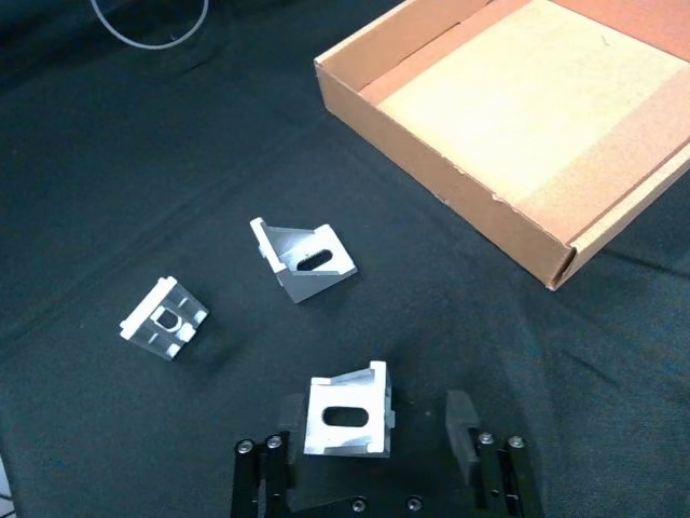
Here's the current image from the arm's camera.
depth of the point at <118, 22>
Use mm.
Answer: Approximately 397 millimetres
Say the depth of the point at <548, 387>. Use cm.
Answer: Approximately 19.8 centimetres
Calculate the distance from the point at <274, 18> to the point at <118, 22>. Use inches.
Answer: Approximately 6.1 inches
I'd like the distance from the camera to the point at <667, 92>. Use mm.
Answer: Approximately 273 millimetres
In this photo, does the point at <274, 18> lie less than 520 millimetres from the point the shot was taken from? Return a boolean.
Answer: True
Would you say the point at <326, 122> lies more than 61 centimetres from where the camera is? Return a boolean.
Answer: False
